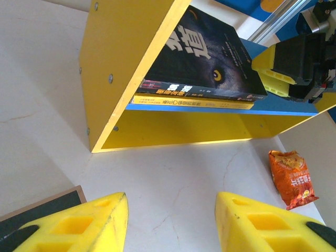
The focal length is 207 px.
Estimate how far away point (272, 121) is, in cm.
59.0
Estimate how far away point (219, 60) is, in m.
0.28
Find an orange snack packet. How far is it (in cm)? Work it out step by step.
Position in the image: (291, 178)
Opposite edges: (282, 152), (301, 205)
Size in pixels = √((301 - 282)² + (205 - 152)²) = 56 px
Real size ≈ 13.1 cm
Distance = focal length × real size / size in pixels = 207 × 13.1 / 56 = 48.4 cm
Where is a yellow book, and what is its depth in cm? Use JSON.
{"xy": [191, 102], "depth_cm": 26.4}
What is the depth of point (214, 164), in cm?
44.1
